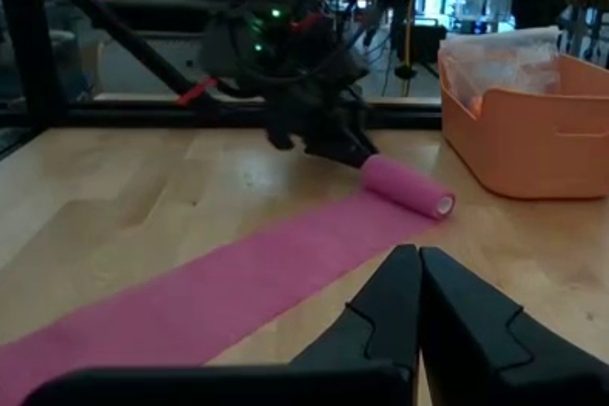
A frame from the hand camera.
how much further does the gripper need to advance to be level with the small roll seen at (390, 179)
~38.2 cm

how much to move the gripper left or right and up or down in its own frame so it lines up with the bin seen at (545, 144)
16.5 cm to the right; 8.7 cm down

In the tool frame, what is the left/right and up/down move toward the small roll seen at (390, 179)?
1.0 cm to the right; 12.4 cm down

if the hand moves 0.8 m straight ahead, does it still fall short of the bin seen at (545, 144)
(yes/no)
No

